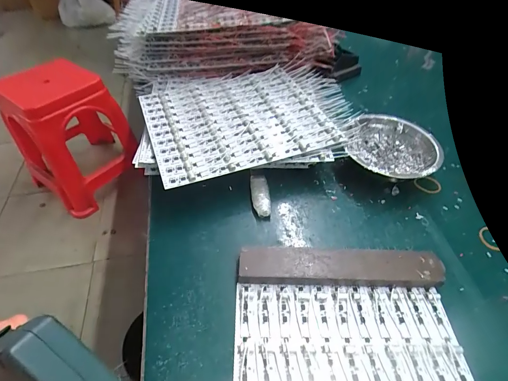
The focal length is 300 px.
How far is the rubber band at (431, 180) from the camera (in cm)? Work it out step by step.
Edge pixels: (414, 185), (440, 185)
Real size: about 3.4 cm
Size in pixels = 440 - 414 = 26 px
Depth = focal length * real size / size in pixels = 300 * 3.4 / 26 = 39.2 cm
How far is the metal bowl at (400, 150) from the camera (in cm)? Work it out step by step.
Edge pixels: (356, 131), (440, 167)
Real size: about 12.4 cm
Size in pixels = sqrt((440 - 356)^2 + (167 - 131)^2) = 91 px
Depth = focal length * real size / size in pixels = 300 * 12.4 / 91 = 40.9 cm
